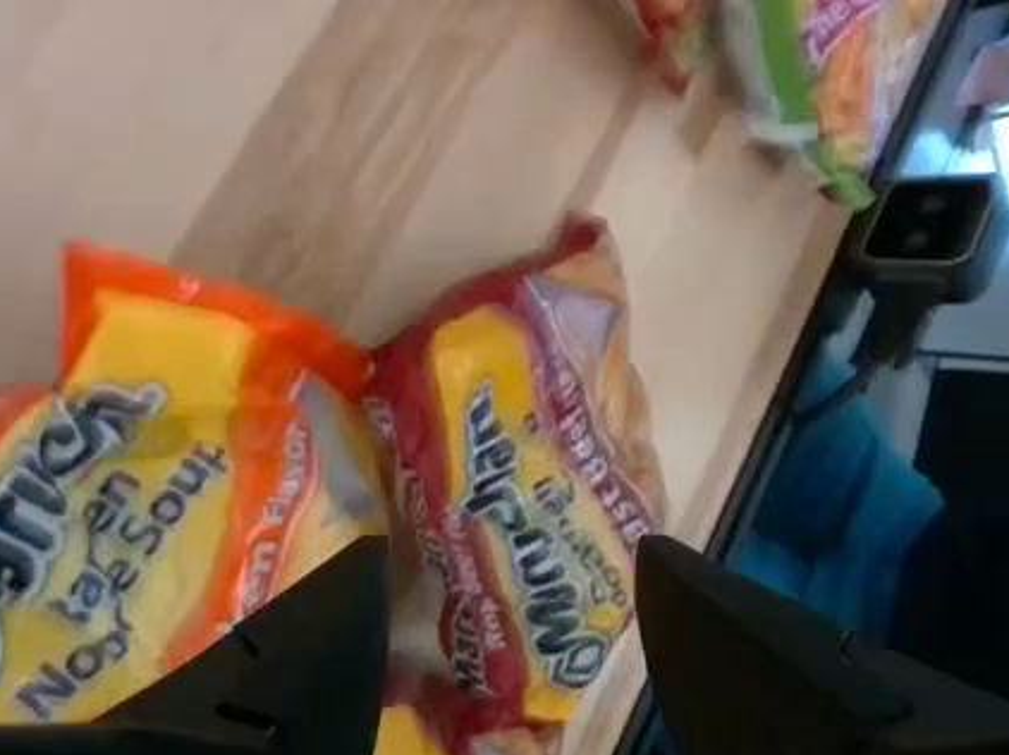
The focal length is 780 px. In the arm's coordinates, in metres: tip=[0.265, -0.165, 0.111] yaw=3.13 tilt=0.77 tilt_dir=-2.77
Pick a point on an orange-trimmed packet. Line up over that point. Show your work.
Orange-trimmed packet: pixel (130, 500)
Where the gripper would land: (260, 508)
Error right in the picture ≈ -0.027 m
Error up in the picture ≈ 0.005 m
Picture right, in the arm's axes = (cos(yaw), sin(yaw)) = (cos(3.13), sin(3.13)) = (-1.000, 0.012)
Picture up, in the arm's axes = (-sin(yaw), cos(yaw)) = (-0.012, -1.000)
Move = error right · picture right + error up · picture up = -0.027 · (-1.000, 0.012) + 0.005 · (-0.012, -1.000) = (0.027, -0.005) m
Target = tip + move = (0.265, -0.165) + (0.027, -0.005) = (0.292, -0.170) m
Distance to move = √(0.027² + (-0.005)²) = 0.027 m
Already lined up (within 0.02 m)? 0.027 ≥ 0.02, so no
